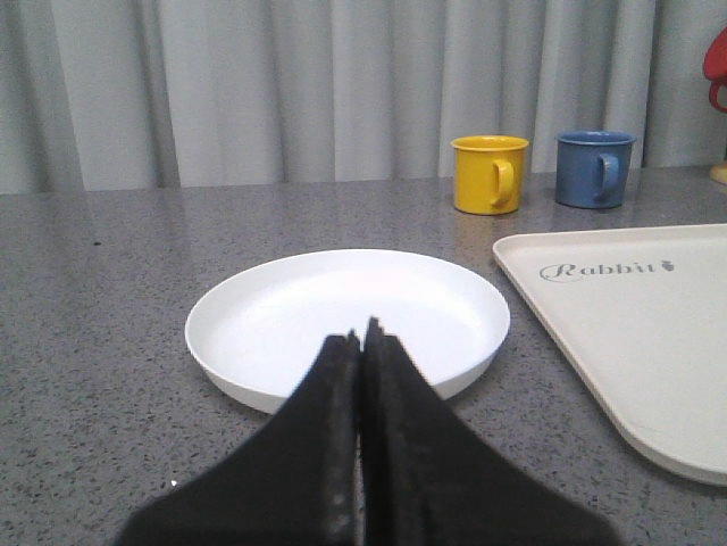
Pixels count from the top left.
Which is closer: the spot at x=495, y=145, the spot at x=594, y=298?
the spot at x=594, y=298
Depth ordering question: the spot at x=114, y=34 in front of the spot at x=337, y=424 relative to the camera? Answer yes or no.
no
How much distance separates the camera from the spot at x=225, y=466?
69 mm
Camera distance of the spot at x=64, y=145?
711 mm
Please tell me the depth of the spot at x=51, y=143 as seen from the camera.
714 mm
What distance is there between the spot at x=51, y=143 and the spot at x=594, y=298?
669 mm
